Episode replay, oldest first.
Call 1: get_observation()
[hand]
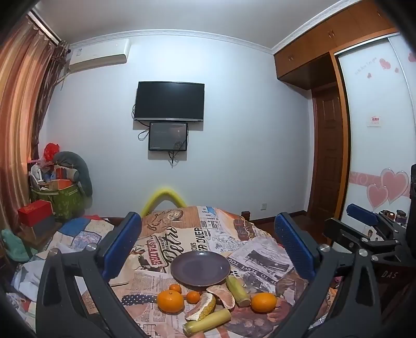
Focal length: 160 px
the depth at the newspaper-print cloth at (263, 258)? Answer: approx. 1.7 ft
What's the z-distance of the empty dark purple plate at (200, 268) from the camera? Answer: approx. 1.5 ft
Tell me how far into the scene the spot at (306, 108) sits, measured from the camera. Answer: approx. 6.7 ft
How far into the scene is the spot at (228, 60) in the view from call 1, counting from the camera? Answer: approx. 5.5 ft
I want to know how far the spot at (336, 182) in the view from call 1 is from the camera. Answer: approx. 5.3 ft
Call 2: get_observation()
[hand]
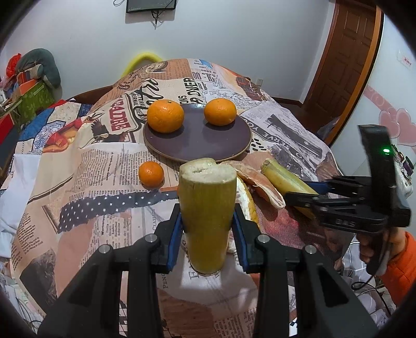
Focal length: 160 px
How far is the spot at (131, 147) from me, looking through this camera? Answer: approx. 0.8 ft
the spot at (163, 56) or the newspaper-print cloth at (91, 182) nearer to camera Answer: the newspaper-print cloth at (91, 182)
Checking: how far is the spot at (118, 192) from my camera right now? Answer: approx. 0.6 ft
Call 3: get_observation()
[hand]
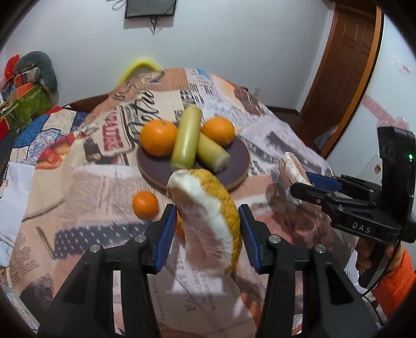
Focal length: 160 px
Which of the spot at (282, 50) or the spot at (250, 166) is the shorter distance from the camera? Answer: the spot at (250, 166)
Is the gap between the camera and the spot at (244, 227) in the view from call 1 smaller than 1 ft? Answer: no
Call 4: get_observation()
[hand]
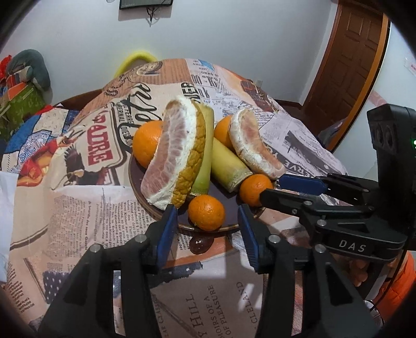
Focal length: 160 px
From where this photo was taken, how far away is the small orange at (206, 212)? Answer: approx. 0.4 ft
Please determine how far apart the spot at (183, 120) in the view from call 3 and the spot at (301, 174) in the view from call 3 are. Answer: approx. 0.6 ft
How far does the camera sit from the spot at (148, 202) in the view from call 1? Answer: approx. 5.3 ft
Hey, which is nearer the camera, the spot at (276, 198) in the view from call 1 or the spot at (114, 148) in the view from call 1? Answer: the spot at (114, 148) in the view from call 1
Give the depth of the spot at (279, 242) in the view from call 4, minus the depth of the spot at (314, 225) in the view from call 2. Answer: -0.3 ft
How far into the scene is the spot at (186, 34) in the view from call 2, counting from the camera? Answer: approx. 3.3 ft
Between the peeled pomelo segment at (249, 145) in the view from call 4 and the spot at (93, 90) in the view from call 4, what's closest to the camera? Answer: the peeled pomelo segment at (249, 145) in the view from call 4
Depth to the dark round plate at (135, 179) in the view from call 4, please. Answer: approx. 0.6 ft
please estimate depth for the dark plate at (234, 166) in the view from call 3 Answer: approx. 0.9 ft
